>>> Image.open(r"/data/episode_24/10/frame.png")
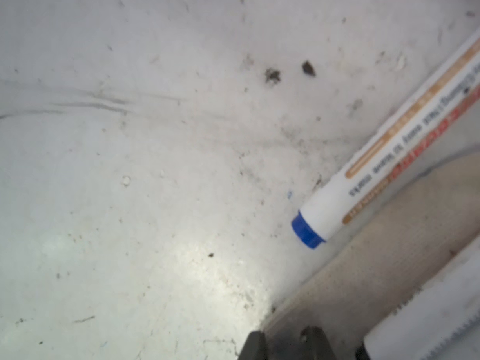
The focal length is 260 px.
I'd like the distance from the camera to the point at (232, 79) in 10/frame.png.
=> Its depth is about 10.0 cm.
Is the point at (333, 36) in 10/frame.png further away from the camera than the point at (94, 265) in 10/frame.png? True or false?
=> false
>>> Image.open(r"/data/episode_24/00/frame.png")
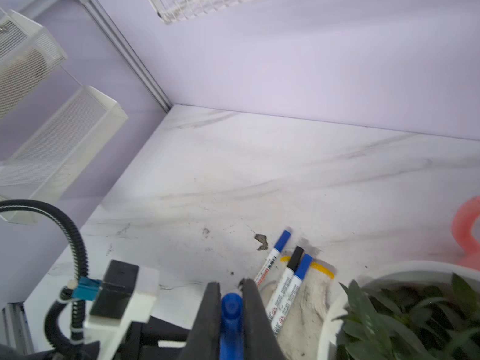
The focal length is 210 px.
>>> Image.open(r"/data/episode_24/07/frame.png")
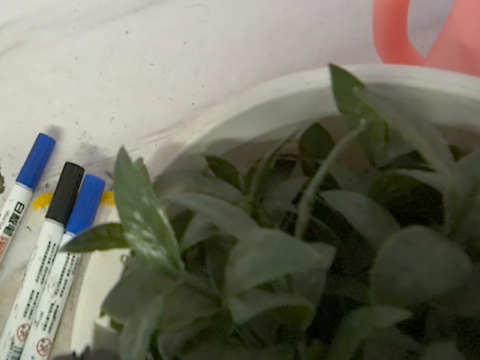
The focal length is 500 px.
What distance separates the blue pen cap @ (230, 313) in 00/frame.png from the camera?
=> I'd estimate 8.0 cm.
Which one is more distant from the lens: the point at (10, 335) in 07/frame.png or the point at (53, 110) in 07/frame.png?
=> The point at (53, 110) in 07/frame.png lies farther out.
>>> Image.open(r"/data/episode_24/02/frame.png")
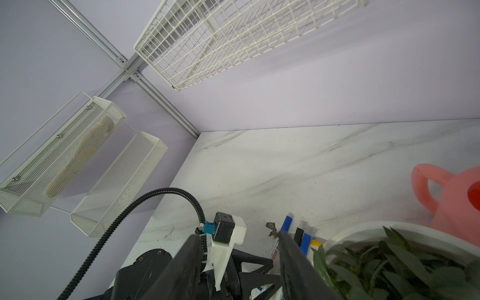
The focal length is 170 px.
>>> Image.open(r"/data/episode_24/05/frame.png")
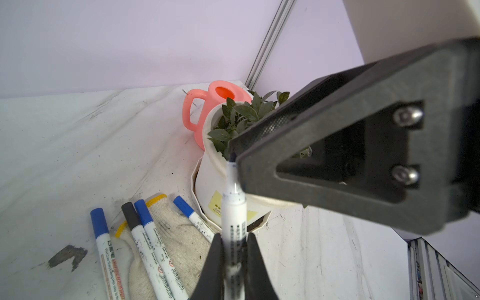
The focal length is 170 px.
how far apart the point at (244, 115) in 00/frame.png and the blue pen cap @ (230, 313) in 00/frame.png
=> roughly 52.4 cm
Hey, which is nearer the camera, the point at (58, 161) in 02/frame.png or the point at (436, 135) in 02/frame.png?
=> That would be the point at (436, 135) in 02/frame.png.
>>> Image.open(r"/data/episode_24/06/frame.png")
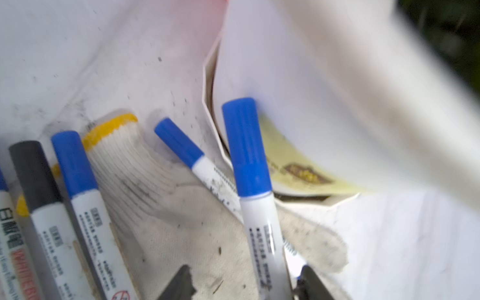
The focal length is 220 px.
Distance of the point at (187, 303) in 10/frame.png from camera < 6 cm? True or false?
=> false
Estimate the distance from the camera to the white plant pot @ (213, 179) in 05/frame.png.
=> It's 21.8 cm away.
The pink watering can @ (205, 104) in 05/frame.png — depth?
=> 32.2 cm.
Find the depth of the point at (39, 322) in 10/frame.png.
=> Somewhere near 14.3 cm.
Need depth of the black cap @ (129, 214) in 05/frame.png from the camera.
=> 22.3 cm from the camera.
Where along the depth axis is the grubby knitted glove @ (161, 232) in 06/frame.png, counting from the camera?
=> Its depth is about 13.6 cm.
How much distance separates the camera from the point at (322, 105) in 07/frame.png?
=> Around 16.8 cm.
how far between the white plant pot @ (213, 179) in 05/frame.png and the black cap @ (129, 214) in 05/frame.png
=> I get 12.0 cm.
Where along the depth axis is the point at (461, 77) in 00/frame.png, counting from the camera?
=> Roughly 27.2 cm.
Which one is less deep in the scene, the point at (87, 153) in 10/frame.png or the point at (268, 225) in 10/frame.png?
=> The point at (268, 225) in 10/frame.png is closest.
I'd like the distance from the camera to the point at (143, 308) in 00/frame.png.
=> Roughly 16.7 cm from the viewpoint.
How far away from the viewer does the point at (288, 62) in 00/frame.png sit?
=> That's 37.9 cm.
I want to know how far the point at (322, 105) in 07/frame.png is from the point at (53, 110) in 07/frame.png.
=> Estimated: 21.8 cm.
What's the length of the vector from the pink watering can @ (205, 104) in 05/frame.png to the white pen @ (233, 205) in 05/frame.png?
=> Approximately 27.1 cm.
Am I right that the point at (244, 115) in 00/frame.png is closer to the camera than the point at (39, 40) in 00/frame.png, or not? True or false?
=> false
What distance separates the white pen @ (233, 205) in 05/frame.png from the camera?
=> It's 7.7 cm away.
